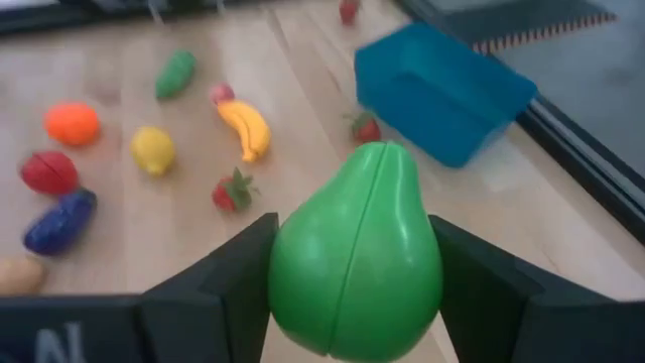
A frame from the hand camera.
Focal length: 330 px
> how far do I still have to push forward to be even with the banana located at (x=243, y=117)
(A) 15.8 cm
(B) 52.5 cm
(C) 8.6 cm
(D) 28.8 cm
(D) 28.8 cm
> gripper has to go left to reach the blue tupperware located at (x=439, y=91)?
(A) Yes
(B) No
(B) No
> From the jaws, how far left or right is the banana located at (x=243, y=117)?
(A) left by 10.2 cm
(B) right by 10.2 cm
(A) left by 10.2 cm
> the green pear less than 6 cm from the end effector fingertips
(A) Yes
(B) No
(A) Yes
